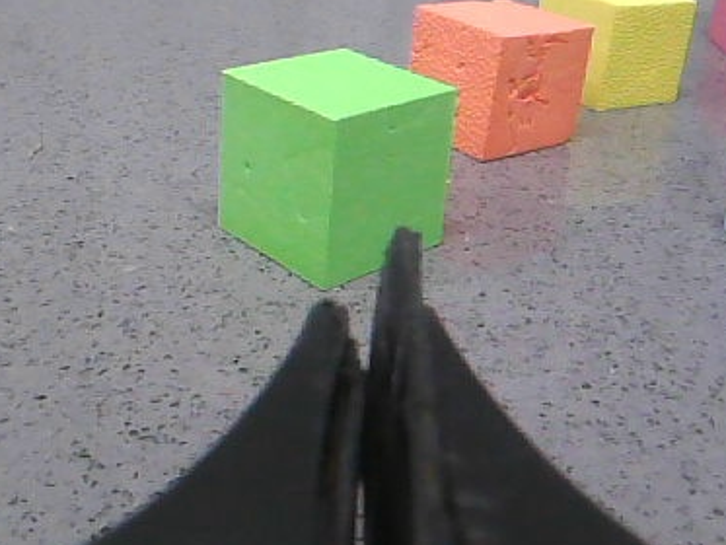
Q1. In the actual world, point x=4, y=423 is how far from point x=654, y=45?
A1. Looks like 40 centimeters.

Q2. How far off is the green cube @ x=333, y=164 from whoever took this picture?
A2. Close to 30 centimeters.

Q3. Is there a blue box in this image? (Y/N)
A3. N

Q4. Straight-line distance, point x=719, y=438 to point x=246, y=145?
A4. Just about 18 centimeters.

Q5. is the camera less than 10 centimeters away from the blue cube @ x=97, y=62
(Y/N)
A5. No blue cube in view, so I can't say.

